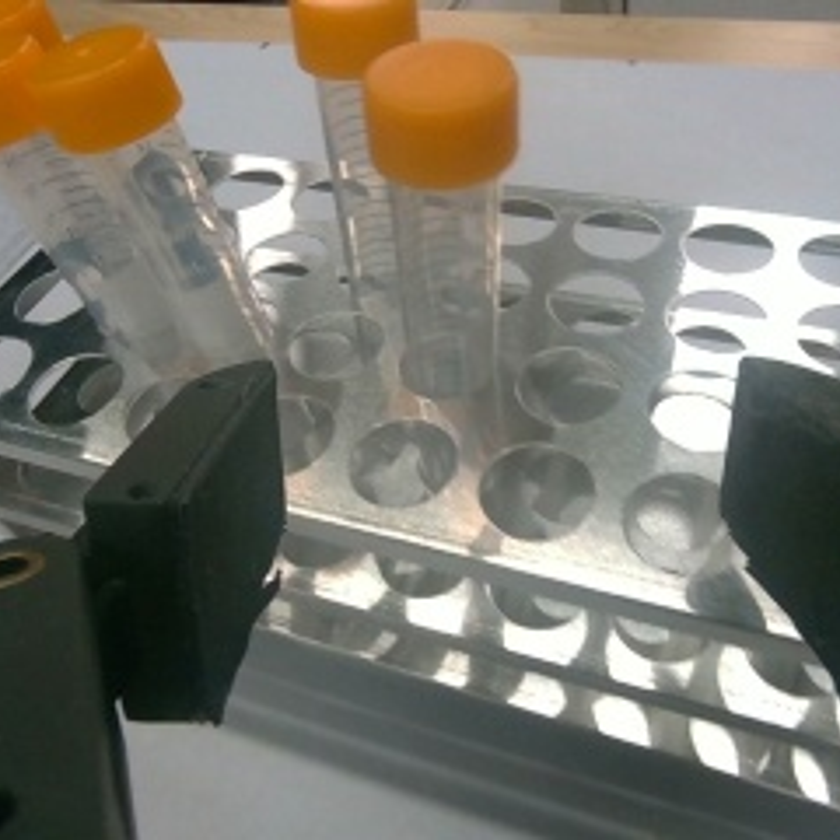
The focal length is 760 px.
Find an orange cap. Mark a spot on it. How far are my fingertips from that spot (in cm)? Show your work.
Where the fingertips would meet: at (510, 464), depth ≈ 11.2 cm
Orange cap: at (439, 82), depth ≈ 9.8 cm
Ahead = object depth - fingertip depth = 9.8 - 11.2 = -1.4 cm
Right of the fingertips ≈ -1.0 cm
Down from the fingertips ≈ -5.0 cm
Total distance = √(ahead² + right² + down²) = √((-1.4)² + (-1.0)² + (-5.0)²) = 5.3 cm
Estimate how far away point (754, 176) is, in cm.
30.1
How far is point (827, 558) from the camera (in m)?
0.079
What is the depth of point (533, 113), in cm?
34.9
